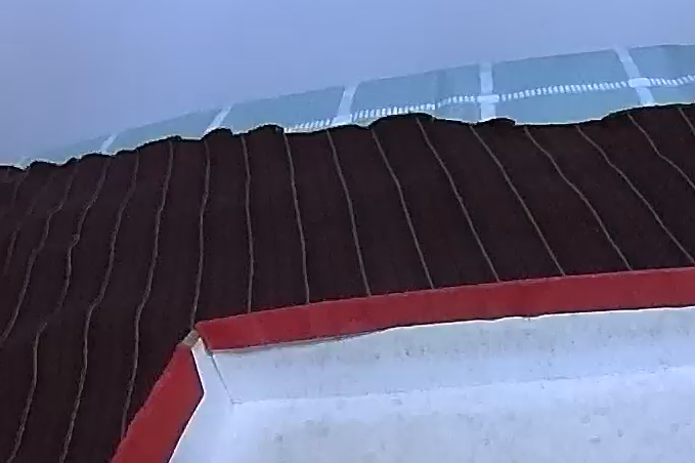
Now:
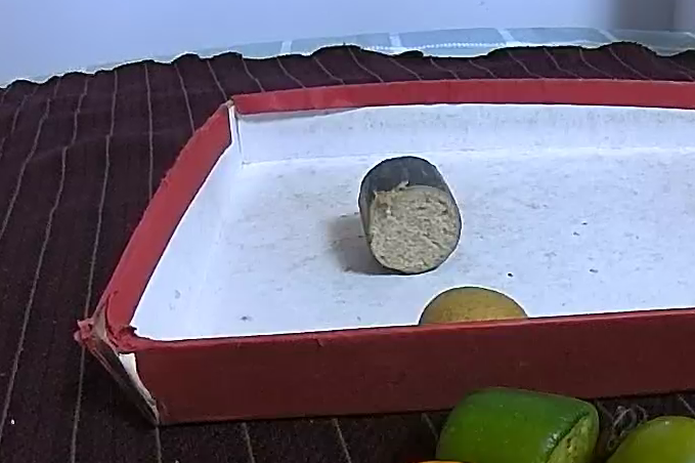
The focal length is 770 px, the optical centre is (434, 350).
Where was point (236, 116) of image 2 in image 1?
[208, 352]
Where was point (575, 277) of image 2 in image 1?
out of view
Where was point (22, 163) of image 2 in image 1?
out of view
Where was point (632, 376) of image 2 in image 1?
out of view
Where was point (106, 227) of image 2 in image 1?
out of view
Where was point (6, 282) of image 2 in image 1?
out of view
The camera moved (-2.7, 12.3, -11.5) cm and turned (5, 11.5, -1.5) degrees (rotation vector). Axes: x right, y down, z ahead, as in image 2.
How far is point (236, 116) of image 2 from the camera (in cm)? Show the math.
Same point in image 1: (208, 352)
Lens distortion: too large to triangulate
Depth ≈ 32.9 cm
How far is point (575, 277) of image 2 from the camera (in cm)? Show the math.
Same point in image 1: out of view, so can't triangulate
Depth ≈ 26.3 cm
